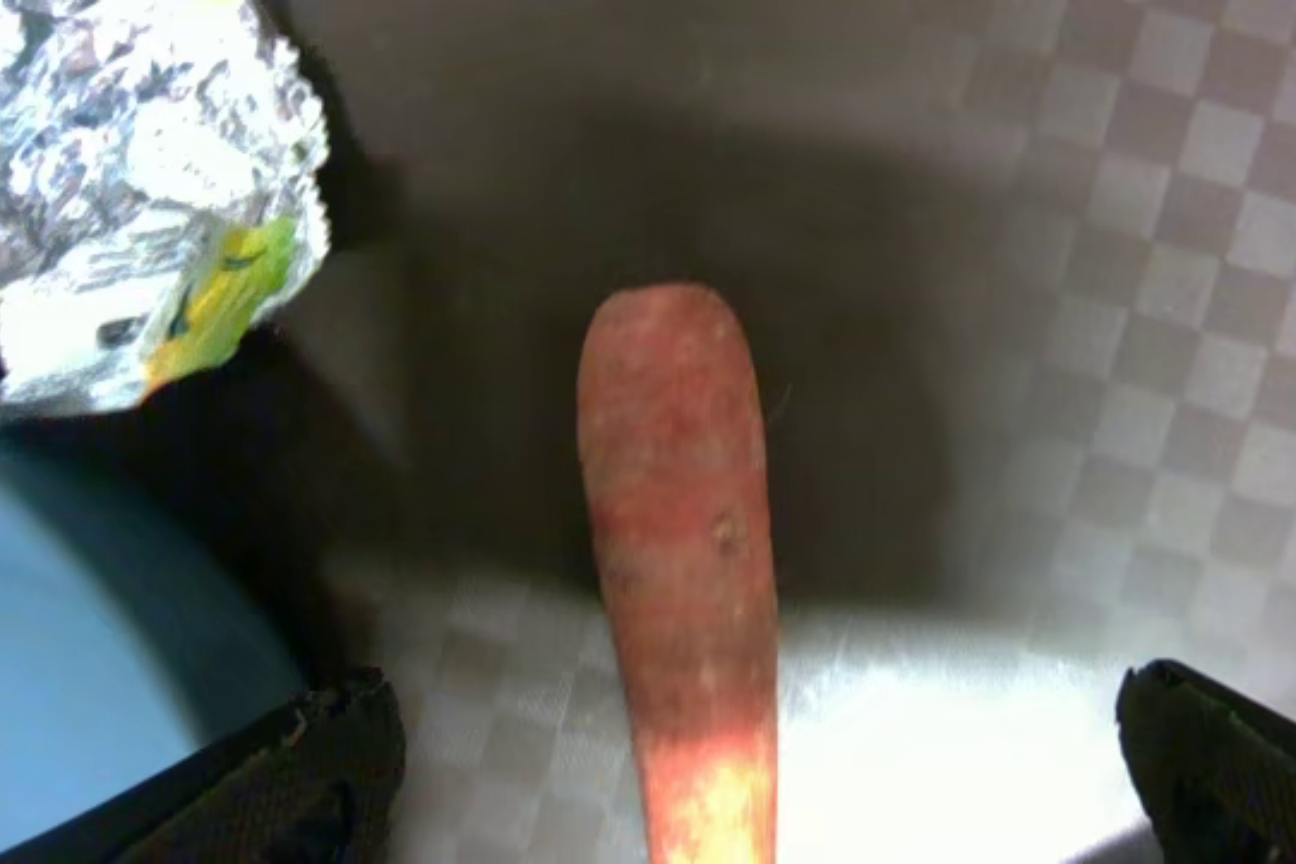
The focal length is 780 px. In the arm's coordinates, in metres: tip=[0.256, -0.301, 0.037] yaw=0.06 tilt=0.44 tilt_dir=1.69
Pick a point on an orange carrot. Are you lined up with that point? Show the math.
Orange carrot: at (670, 433)
Going straight down, the gripper lands at: (752, 650)
Error right in the picture ≈ -0.012 m
Error up in the picture ≈ 0.034 m
Picture right, in the arm's axes = (cos(yaw), sin(yaw)) = (cos(0.06), sin(0.06)) = (0.998, 0.060)
Picture up, in the arm's axes = (-sin(yaw), cos(yaw)) = (-0.060, 0.998)
Move = error right · picture right + error up · picture up = -0.012 · (0.998, 0.060) + 0.034 · (-0.060, 0.998) = (-0.014, 0.033) m
Target = tip + move = (0.256, -0.301) + (-0.014, 0.033) = (0.242, -0.268) m
Distance to move = √((-0.014)² + 0.033²) = 0.036 m
Lined up (within 0.02 m)? 0.036 ≥ 0.02, so no
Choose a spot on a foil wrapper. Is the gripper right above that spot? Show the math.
Foil wrapper: at (154, 128)
Going straight down, the gripper lands at: (752, 650)
Error right in the picture ≈ -0.105 m
Error up in the picture ≈ 0.084 m
Picture right, in the arm's axes = (cos(yaw), sin(yaw)) = (cos(0.06), sin(0.06)) = (0.998, 0.060)
Picture up, in the arm's axes = (-sin(yaw), cos(yaw)) = (-0.060, 0.998)
Move = error right · picture right + error up · picture up = -0.105 · (0.998, 0.060) + 0.084 · (-0.060, 0.998) = (-0.110, 0.078) m
Target = tip + move = (0.256, -0.301) + (-0.110, 0.078) = (0.146, -0.223) m
Distance to move = √((-0.110)² + 0.078²) = 0.135 m
Lined up (within 0.02 m)? 0.135 ≥ 0.02, so no
